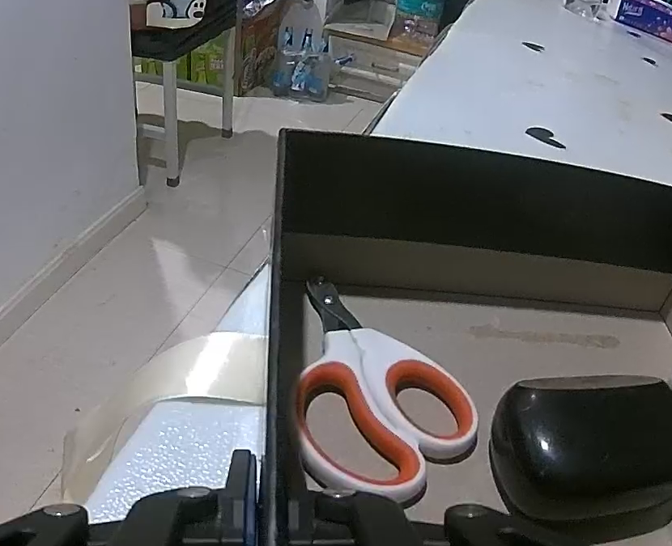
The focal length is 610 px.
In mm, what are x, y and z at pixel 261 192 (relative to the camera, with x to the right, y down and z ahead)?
(-202, -220, 1639)

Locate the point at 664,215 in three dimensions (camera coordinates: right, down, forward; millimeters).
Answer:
(142, -27, 233)

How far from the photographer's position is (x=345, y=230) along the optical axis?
229mm

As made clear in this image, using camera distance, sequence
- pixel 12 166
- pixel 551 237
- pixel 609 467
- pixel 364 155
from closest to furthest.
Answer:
pixel 609 467
pixel 364 155
pixel 551 237
pixel 12 166

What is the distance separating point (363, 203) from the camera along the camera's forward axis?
22.3cm

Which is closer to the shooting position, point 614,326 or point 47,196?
point 614,326

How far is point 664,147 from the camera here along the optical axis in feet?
1.489

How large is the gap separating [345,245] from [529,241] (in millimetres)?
75

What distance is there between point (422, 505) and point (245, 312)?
0.321ft

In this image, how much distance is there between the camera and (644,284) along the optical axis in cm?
25.5

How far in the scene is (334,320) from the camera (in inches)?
8.83

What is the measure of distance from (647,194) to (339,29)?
2.063 m

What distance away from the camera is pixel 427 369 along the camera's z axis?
20.6cm

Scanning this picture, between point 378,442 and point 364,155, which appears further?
point 364,155

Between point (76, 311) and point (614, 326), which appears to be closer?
point (614, 326)

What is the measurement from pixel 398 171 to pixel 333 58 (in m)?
2.033

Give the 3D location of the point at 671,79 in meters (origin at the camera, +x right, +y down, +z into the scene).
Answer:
(0.424, -0.247, 0.648)

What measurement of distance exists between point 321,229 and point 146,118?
5.245 feet

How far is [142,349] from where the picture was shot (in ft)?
3.760

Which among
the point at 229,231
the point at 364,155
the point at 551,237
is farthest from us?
the point at 229,231

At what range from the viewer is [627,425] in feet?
0.570

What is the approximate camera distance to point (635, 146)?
17.26 inches

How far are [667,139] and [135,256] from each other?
117.2 cm
